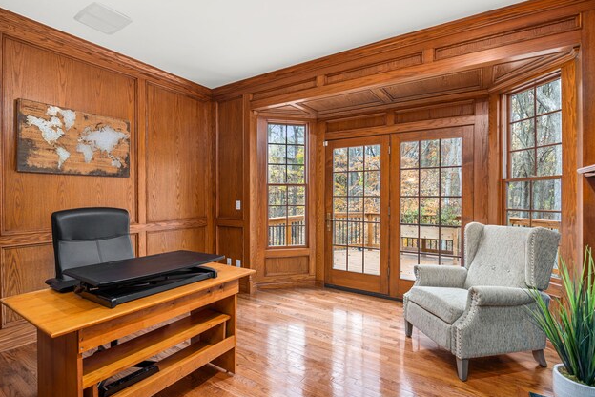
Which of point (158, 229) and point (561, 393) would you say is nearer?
point (561, 393)

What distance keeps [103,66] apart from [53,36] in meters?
0.46

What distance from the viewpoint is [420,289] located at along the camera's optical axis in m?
2.70

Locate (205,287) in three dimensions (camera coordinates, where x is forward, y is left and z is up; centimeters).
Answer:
(189, 56, -55)

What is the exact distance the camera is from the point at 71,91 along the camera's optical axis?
299 cm

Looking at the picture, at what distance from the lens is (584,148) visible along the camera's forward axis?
7.44 ft

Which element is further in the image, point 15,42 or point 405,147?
point 405,147

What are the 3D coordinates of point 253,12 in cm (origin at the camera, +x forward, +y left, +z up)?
(254, 36, 153)

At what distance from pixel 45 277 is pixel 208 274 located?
1.89m

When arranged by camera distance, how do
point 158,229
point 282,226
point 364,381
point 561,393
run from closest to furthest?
point 561,393 < point 364,381 < point 158,229 < point 282,226

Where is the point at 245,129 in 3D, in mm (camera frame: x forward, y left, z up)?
(4114, 691, 921)

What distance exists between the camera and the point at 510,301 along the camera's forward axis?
7.14 ft

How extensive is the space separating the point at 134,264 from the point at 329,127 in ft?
10.7

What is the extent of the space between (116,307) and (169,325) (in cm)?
64

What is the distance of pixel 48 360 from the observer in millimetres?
1546

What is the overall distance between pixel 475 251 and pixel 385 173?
1.46 m

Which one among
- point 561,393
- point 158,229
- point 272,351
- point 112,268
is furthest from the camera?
point 158,229

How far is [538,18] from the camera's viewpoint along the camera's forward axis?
237 cm

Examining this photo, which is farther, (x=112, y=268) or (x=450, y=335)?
(x=450, y=335)

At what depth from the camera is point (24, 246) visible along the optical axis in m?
2.69

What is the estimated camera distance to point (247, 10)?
2513 mm

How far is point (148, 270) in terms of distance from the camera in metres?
1.77

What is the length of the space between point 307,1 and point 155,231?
295 centimetres
